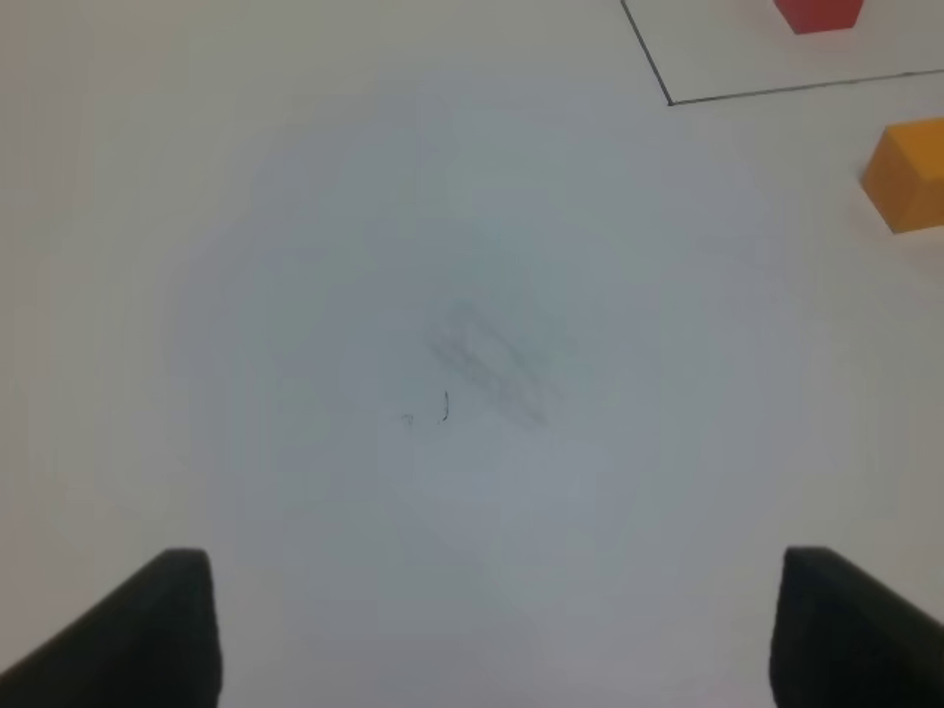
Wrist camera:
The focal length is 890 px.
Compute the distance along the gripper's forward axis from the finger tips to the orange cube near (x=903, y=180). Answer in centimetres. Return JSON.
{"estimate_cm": 34.5}
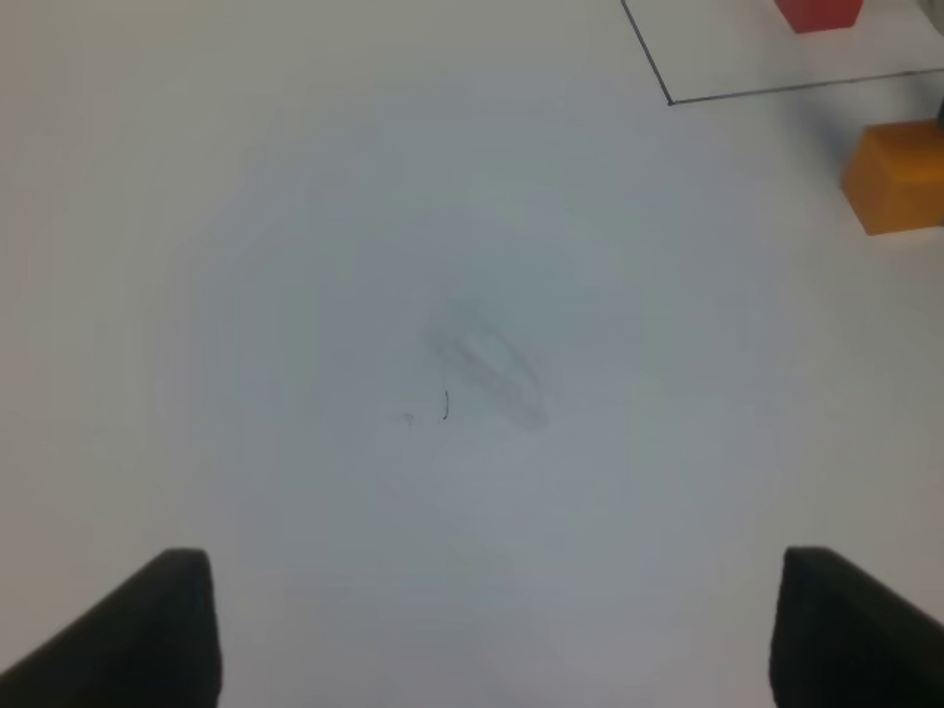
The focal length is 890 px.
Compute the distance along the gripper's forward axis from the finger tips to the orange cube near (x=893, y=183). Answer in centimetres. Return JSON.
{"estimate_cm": 33.7}
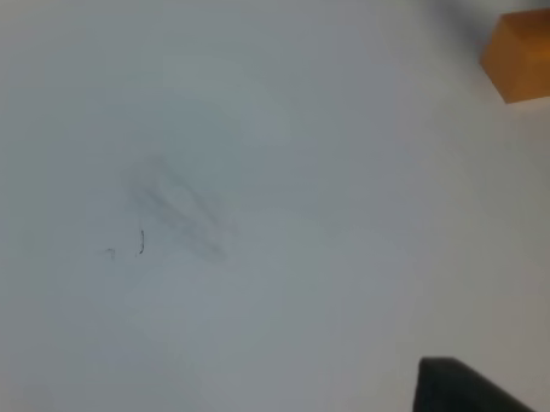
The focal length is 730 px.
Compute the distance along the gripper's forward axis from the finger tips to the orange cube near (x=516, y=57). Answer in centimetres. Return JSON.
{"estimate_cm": 34.4}
